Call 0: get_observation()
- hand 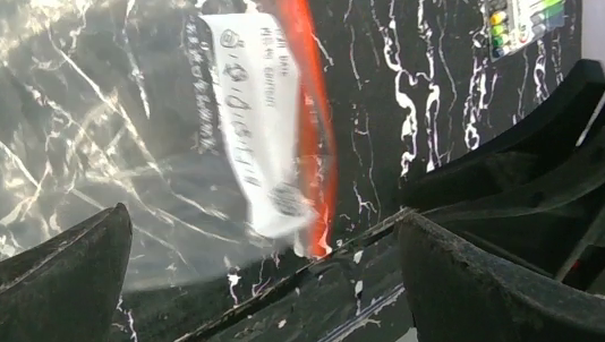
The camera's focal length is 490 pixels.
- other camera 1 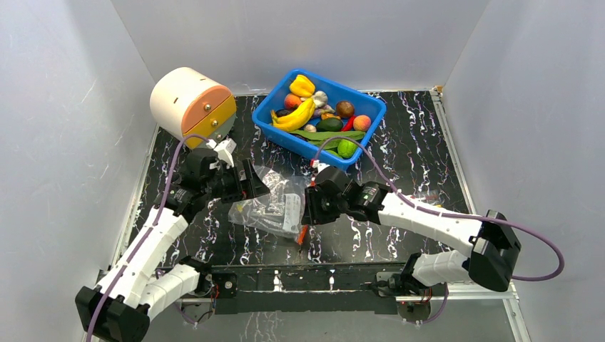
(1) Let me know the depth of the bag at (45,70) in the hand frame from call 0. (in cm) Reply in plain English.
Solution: In camera coordinates, the bag at (45,70) in the hand frame from call 0 has a depth of 25.7 cm.
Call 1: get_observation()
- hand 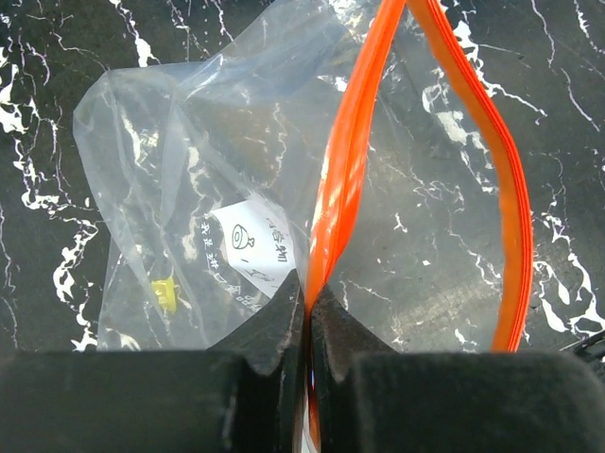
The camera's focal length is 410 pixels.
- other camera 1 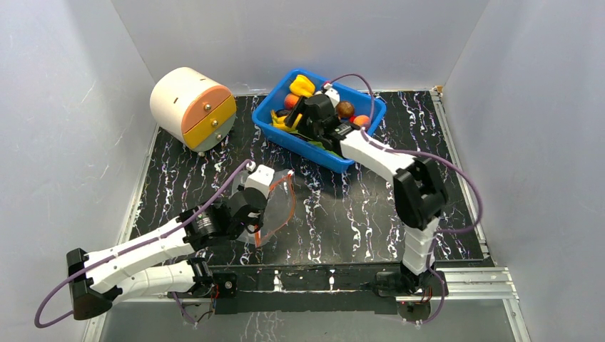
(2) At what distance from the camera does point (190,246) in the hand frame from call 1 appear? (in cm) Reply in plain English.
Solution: Point (190,246) in the hand frame from call 1 has a depth from the camera of 31.5 cm.
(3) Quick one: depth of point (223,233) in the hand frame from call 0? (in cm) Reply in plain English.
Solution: The distance from the camera to point (223,233) in the hand frame from call 0 is 35.4 cm.
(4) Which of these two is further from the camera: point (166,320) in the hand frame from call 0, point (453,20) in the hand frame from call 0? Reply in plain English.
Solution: Measured from the camera, the farther of point (166,320) in the hand frame from call 0 and point (453,20) in the hand frame from call 0 is point (453,20) in the hand frame from call 0.
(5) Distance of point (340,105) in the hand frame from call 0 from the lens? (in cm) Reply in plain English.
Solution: The z-distance from the camera to point (340,105) in the hand frame from call 0 is 40.8 cm.
